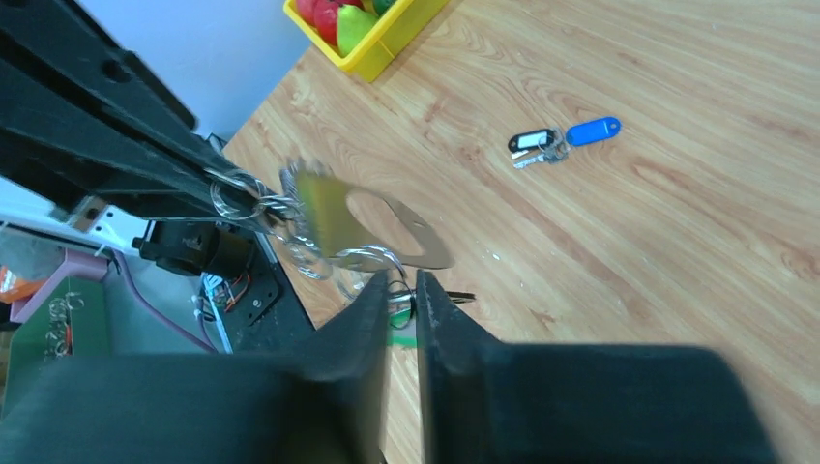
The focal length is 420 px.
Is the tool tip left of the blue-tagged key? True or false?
true
